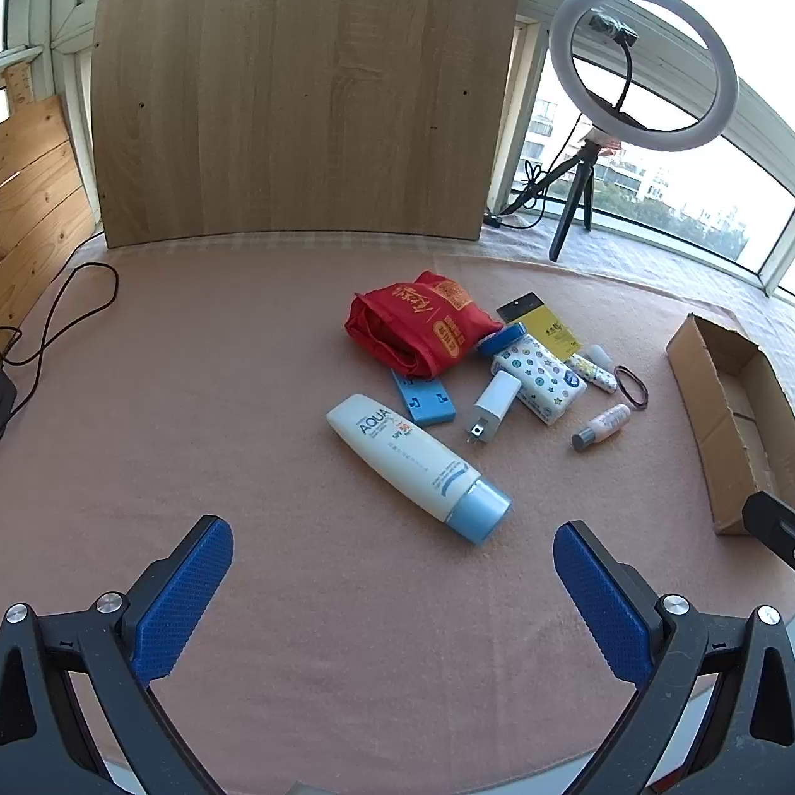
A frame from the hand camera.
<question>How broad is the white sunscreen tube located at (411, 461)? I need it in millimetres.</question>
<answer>Around 44 mm across.</answer>
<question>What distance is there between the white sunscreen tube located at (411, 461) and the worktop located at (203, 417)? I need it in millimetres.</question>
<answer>They're about 173 mm apart.</answer>
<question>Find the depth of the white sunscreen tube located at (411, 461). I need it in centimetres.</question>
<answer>The depth is 25.8 cm.</answer>
